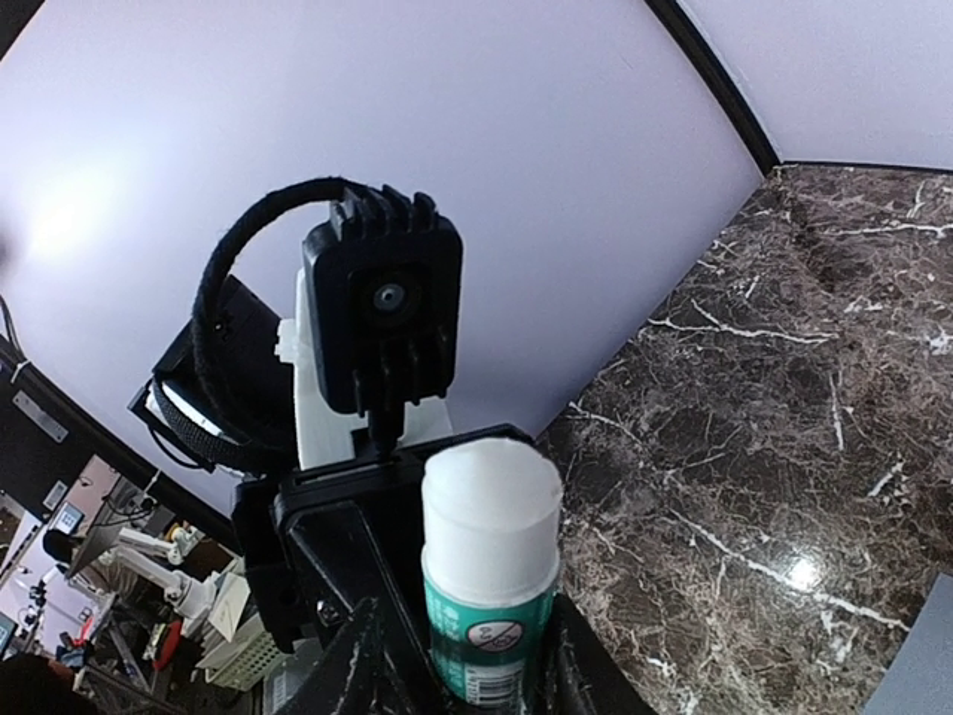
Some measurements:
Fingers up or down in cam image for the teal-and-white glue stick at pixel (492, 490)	Up
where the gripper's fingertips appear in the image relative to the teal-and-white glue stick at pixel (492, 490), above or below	Below
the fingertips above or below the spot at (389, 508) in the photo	Below
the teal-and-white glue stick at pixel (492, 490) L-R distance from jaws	Right by 0.4 cm
